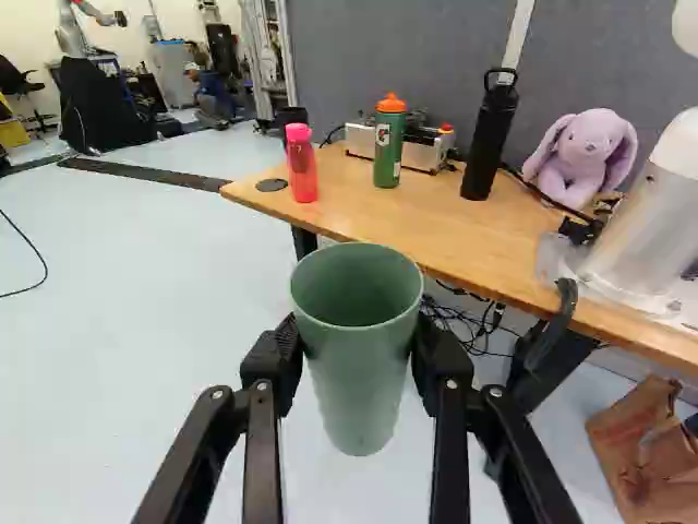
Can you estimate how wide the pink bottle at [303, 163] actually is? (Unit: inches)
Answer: 2.3in.
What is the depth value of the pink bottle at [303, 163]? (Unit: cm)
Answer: 59.2cm.
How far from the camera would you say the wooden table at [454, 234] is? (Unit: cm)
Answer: 54.3cm.
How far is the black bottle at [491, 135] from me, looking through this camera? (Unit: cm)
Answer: 55.9cm.
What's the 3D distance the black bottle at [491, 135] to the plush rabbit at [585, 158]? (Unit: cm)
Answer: 20.5cm.
